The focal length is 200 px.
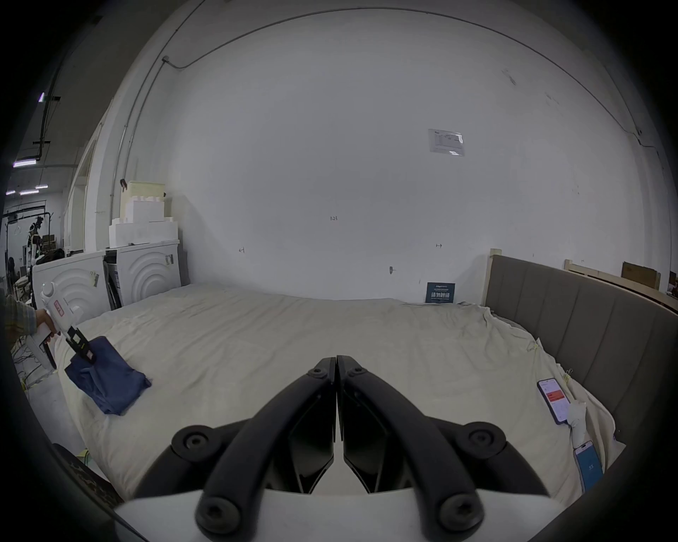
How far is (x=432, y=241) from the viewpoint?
1048 millimetres

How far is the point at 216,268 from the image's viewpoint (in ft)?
4.386

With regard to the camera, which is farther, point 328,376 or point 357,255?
point 357,255

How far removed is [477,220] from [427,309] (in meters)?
0.612

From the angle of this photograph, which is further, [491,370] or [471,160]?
[471,160]

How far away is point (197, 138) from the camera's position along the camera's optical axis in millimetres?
1195

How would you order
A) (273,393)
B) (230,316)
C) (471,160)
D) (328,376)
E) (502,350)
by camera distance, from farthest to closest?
1. (471,160)
2. (230,316)
3. (502,350)
4. (273,393)
5. (328,376)

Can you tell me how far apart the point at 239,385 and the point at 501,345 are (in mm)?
830

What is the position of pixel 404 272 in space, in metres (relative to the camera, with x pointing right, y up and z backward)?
(0.371, -0.004, -1.105)

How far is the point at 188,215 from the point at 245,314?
3.825ft

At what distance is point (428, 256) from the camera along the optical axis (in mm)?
1065

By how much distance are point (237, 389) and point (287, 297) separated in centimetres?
76.3

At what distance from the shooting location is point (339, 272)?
1.171m

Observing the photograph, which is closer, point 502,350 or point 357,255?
point 502,350

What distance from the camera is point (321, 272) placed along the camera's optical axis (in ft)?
3.909

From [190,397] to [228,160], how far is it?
4.839 feet

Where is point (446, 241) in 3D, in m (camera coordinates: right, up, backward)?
(0.608, 0.169, -1.032)

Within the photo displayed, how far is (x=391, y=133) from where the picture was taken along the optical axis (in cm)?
97.3

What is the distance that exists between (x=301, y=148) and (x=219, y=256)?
3.122 feet

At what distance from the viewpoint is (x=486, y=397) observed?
337 mm

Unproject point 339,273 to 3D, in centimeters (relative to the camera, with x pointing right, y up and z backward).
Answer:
(0.3, -1.2, -117.2)

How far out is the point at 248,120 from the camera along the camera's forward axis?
109.8 cm

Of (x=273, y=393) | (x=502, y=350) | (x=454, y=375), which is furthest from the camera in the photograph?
(x=502, y=350)
